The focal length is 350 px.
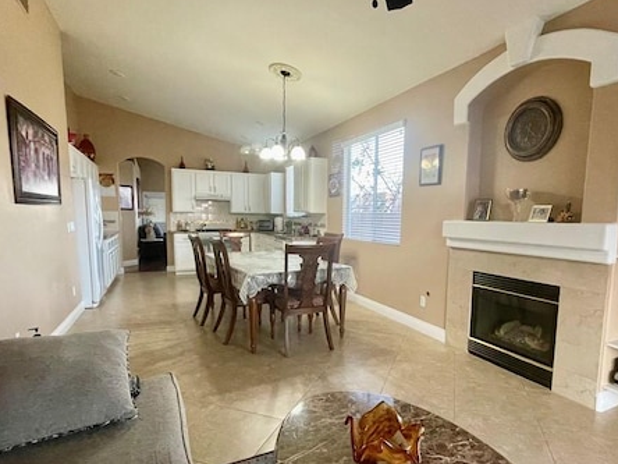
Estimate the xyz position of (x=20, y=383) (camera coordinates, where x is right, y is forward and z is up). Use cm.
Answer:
(-99, 125, -53)

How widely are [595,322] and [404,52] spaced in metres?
2.73

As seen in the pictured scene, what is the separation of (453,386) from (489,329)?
82 centimetres

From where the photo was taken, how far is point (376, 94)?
14.2 ft

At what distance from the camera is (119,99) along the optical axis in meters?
6.70

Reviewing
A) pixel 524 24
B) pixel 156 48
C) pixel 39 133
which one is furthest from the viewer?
pixel 156 48

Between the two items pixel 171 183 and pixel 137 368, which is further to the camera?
pixel 171 183

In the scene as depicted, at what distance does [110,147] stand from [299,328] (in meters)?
5.65

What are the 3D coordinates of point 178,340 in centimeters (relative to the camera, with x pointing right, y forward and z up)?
(-127, 349, -108)

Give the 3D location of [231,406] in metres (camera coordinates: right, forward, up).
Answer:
(-0.50, 2.29, -1.16)

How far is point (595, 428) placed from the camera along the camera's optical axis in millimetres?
1973

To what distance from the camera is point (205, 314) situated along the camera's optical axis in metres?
4.02

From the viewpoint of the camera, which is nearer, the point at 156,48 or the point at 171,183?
the point at 156,48

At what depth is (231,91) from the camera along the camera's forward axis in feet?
16.7

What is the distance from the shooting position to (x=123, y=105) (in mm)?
6994

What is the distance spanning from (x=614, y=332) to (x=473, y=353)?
3.73ft

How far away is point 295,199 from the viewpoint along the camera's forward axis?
20.9 ft

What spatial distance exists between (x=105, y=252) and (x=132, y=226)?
3.18 meters

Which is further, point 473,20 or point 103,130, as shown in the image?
point 103,130

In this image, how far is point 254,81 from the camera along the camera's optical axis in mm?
4604

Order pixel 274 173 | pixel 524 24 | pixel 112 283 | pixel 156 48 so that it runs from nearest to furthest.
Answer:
pixel 524 24 → pixel 156 48 → pixel 112 283 → pixel 274 173

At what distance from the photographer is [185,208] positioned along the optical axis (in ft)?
24.6

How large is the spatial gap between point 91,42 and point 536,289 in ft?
17.7
